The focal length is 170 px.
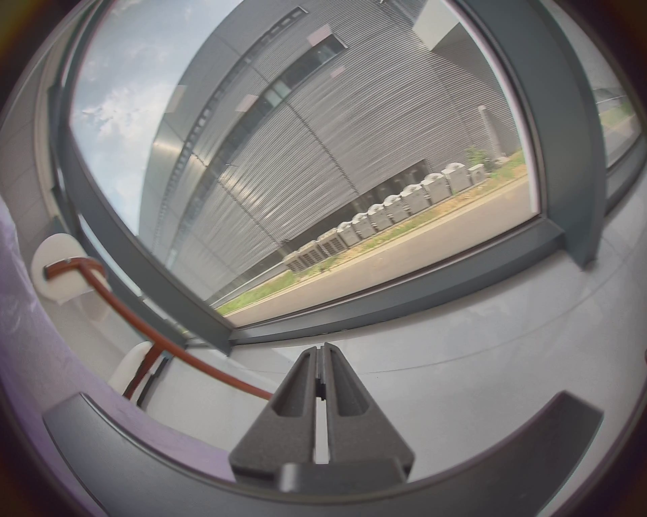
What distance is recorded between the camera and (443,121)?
0.740 feet

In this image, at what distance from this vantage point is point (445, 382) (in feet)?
0.79
